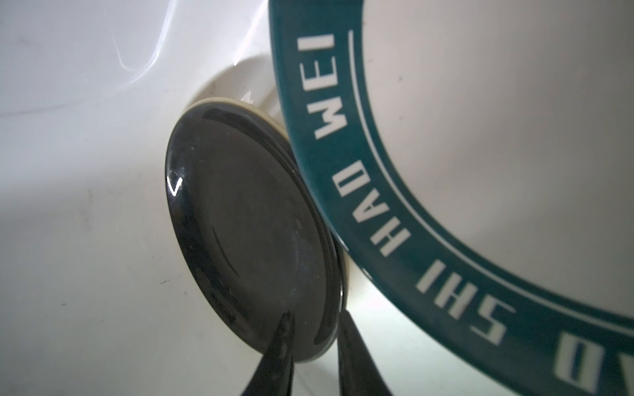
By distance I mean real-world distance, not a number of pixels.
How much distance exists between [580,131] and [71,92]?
0.177 metres

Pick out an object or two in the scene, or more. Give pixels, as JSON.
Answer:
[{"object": "black plate", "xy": [247, 223]}, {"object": "cream-rimmed plate", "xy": [240, 102]}]

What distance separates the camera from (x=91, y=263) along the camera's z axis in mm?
152

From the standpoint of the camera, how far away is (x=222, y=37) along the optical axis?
10.7 centimetres

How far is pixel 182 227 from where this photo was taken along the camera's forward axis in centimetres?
16.6

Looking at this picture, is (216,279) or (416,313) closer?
(416,313)

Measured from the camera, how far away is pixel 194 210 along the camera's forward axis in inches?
6.18

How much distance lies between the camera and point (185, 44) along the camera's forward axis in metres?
0.106

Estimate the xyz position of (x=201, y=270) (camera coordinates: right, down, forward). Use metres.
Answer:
(-0.086, 0.053, 0.168)

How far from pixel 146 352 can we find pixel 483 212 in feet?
0.699

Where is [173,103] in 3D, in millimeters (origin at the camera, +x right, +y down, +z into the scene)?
(-85, -51, 133)

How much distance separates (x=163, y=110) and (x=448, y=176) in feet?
0.507

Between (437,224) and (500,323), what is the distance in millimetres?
30

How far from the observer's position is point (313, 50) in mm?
67

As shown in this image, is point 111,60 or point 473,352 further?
point 111,60

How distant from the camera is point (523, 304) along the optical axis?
0.200 ft

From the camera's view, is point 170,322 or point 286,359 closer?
point 286,359

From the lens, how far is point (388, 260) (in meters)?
0.073
